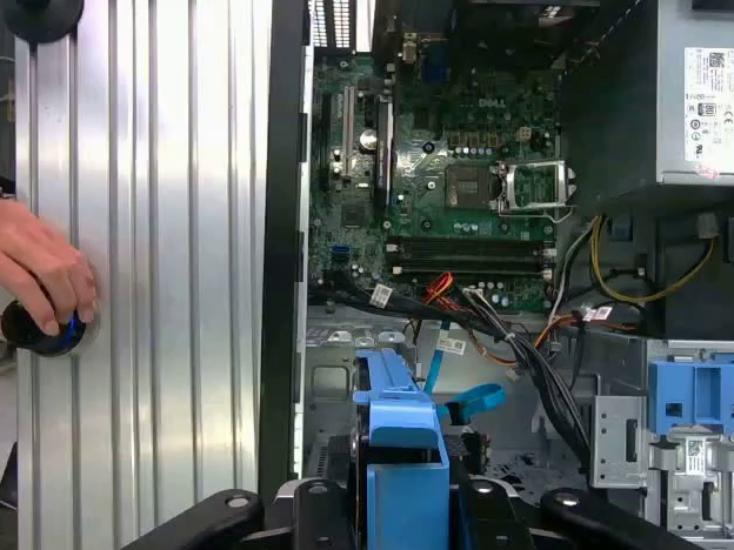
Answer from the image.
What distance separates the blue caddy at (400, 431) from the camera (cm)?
11.5
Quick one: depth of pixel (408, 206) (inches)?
17.7
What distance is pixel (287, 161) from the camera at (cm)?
29.0
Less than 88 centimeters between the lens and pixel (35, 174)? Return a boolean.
true
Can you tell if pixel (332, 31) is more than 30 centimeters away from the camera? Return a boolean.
true
